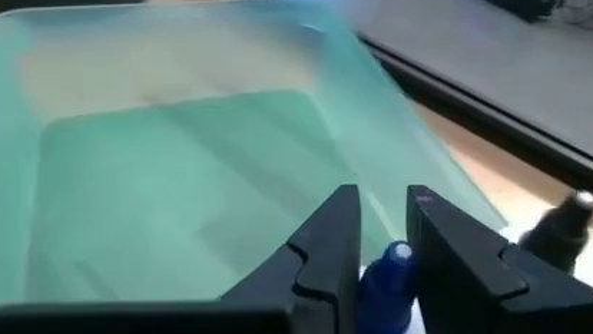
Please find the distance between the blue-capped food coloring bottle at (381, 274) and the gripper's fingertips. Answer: approx 20 mm
